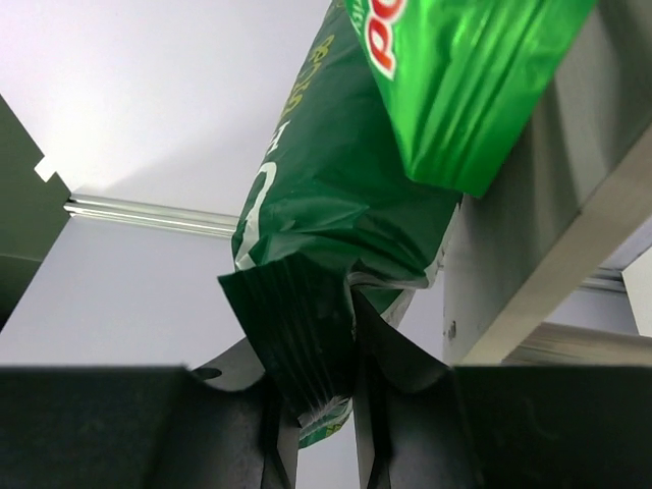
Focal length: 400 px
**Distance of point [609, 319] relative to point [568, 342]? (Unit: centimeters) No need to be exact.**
55 centimeters

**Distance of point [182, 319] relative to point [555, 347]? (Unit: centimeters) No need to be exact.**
54 centimeters

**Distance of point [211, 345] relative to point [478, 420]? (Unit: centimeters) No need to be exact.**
60 centimeters

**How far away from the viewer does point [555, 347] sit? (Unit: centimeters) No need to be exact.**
18 centimeters

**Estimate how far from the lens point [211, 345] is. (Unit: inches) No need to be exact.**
23 inches

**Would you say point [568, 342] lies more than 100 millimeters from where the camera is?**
Yes

